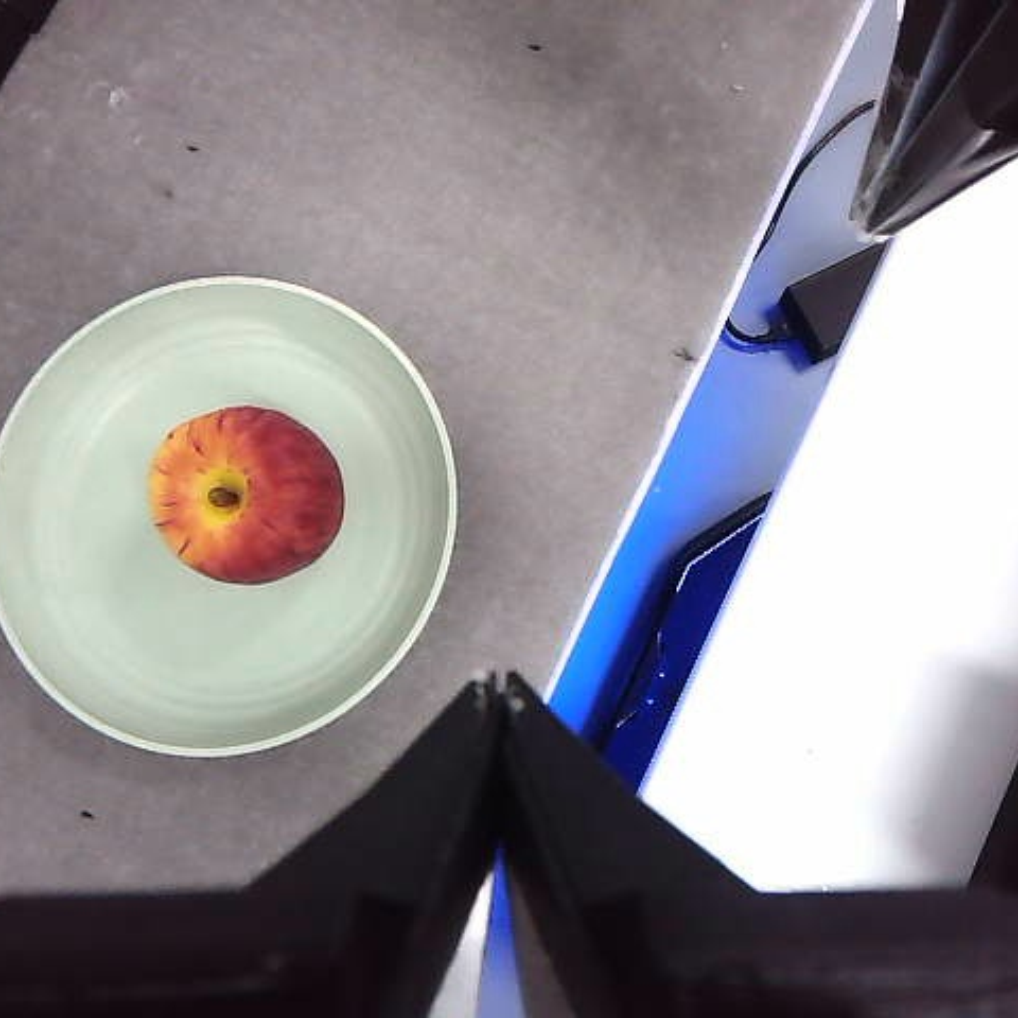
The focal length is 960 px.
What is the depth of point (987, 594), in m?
0.392
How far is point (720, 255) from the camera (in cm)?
42.2
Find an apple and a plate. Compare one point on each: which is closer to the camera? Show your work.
Apple: pixel (242, 486), depth ≈ 36.8 cm
Plate: pixel (181, 662), depth ≈ 40.9 cm
Comparison: 36.8 < 40.9
Closer to the camera: apple
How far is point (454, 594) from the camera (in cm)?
41.0
